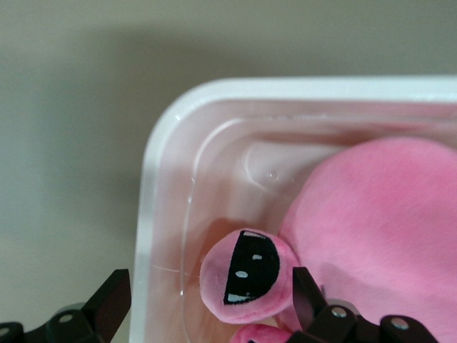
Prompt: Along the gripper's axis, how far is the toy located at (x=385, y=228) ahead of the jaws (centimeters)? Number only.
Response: 1.9

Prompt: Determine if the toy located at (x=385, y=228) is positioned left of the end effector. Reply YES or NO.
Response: NO

